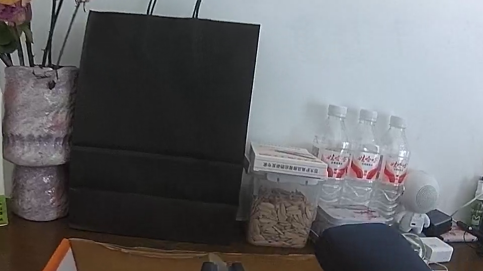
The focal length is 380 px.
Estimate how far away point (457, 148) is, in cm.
68.5
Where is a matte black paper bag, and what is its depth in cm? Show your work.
Position in the image: (162, 109)
Edges: (77, 87), (249, 108)
Apparent span = √((249 - 77)² + (108 - 87)²) = 173 px
Actual span ≈ 24.8 cm
Distance from the camera = focal length × actual span / apparent span = 380 × 24.8 / 173 = 54.5 cm
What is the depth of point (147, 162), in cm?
53.3
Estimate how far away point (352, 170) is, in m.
0.625
